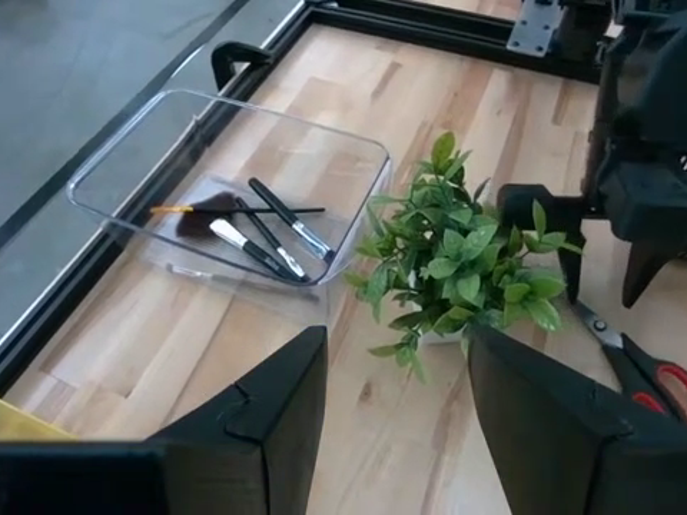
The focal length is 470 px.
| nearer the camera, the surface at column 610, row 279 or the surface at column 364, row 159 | surface at column 610, row 279 |
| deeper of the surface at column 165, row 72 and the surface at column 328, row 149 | surface at column 165, row 72 |
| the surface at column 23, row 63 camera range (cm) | 212.3 |
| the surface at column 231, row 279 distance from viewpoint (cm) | 43.9 |
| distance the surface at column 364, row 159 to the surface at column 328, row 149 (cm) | 4.4 |
